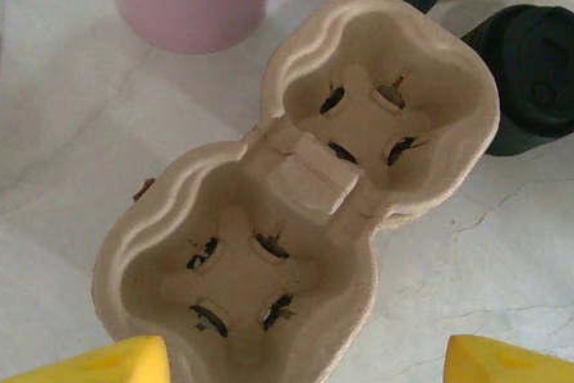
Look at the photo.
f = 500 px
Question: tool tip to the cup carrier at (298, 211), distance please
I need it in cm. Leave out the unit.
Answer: 13.3

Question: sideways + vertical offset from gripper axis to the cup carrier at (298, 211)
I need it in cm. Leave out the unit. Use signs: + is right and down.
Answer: (-0.2, 4.2)

